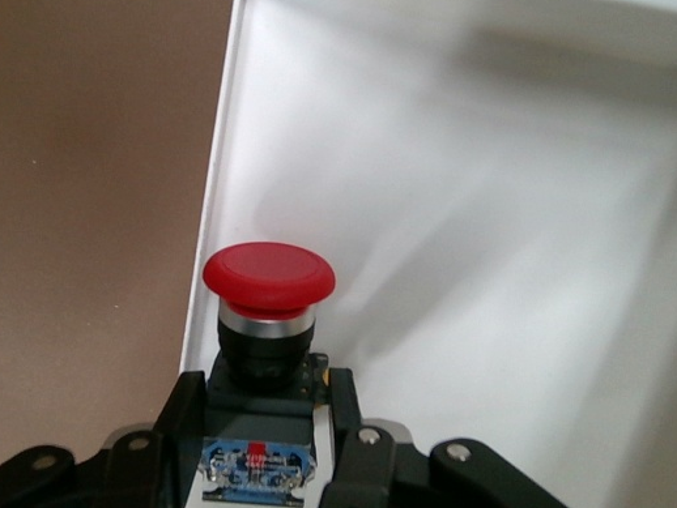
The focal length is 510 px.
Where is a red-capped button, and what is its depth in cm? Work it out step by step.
Pixel: (267, 281)
Edges: (204, 280), (333, 280)
Apparent size = 333 - 204 = 129 px
Actual size ≈ 3.6 cm
Distance = focal length * actual size / apparent size = 510 * 3.6 / 129 = 14.2 cm
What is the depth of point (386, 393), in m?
0.177
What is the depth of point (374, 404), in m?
0.177
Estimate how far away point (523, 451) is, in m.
0.181
